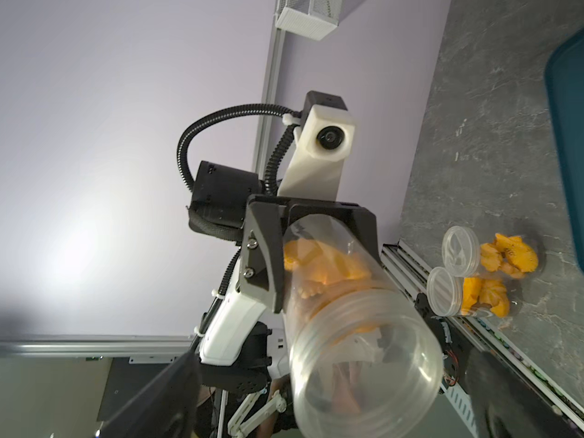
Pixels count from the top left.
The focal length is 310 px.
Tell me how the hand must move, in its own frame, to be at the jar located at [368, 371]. right: 1.3 centimetres, down: 2.7 centimetres and forward: 2.0 centimetres
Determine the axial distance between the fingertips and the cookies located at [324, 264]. 7.3 centimetres
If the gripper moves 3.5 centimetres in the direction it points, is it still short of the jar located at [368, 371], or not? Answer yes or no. no
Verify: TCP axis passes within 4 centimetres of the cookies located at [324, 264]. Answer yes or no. yes
